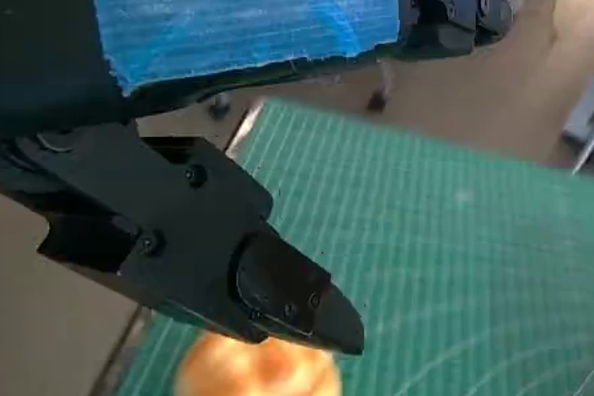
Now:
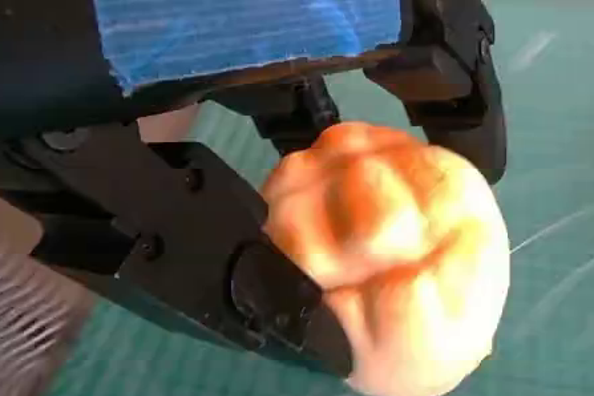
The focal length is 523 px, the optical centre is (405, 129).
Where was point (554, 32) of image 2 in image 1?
[465, 186]
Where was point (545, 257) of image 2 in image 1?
[452, 369]
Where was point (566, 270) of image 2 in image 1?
[467, 380]
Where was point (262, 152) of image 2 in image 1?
hidden
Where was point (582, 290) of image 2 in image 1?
out of view
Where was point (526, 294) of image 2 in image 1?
out of view
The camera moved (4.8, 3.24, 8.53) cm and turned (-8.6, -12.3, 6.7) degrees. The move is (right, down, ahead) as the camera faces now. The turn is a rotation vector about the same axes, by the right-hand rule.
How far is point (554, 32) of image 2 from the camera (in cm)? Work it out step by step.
In image 1: (465, 186)
Lens distortion: small
Corrected for the turn = (465, 186) rotated by (8.6, 12.3, -6.7) degrees = (585, 93)
Disparity in y = 93 − 32 = 61 px
Pixels from centre = 93 − 129 = -36 px
Depth = (focal length × move down − pixels from centre × move ahead) / disparity = (523 × 3.24 − (-36) × 8.53) / 61 = (1694.52 − (-307.08)) / 61 = 2001.6 / 61 = 32.8 cm
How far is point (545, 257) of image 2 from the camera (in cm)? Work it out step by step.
In image 1: (452, 369)
Lens distortion: small
Corrected for the turn = (452, 369) rotated by (8.6, 12.3, -6.7) degrees = (587, 275)
Disparity in x = 587 − 545 = 42 px
Pixels from centre = 587 − 405 = 182 px
Depth = (focal length × move right − pixels from centre × move ahead) / disparity = (523 × 4.8 − 182 × 8.53) / 42 = (2510.4 − 1552.46) / 42 = 957.94 / 42 = 22.8 cm
